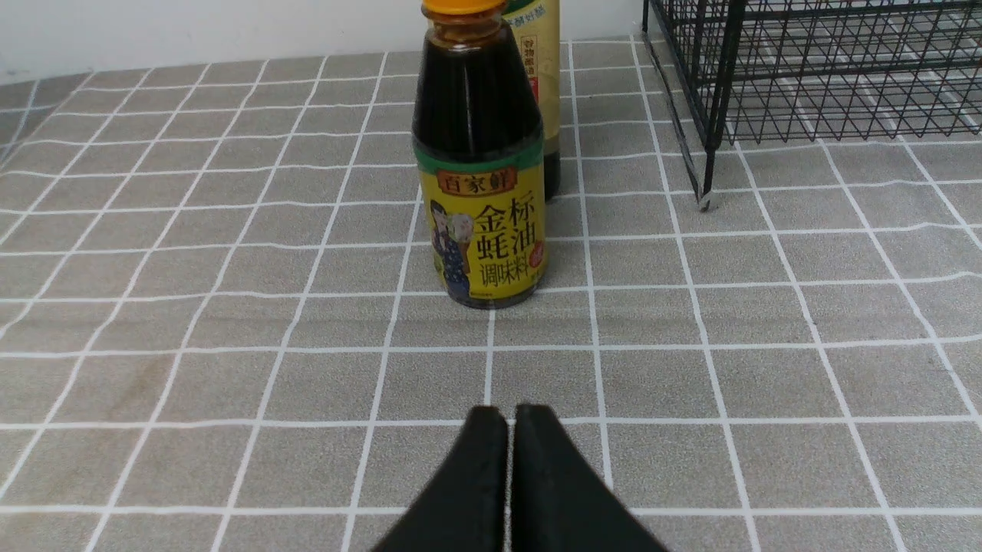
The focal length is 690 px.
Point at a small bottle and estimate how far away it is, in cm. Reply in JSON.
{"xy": [476, 117], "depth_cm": 26.0}
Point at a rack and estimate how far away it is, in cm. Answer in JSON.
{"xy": [809, 70], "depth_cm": 47.5}
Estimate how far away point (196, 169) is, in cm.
43.6
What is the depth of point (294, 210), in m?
0.395
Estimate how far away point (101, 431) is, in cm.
28.3
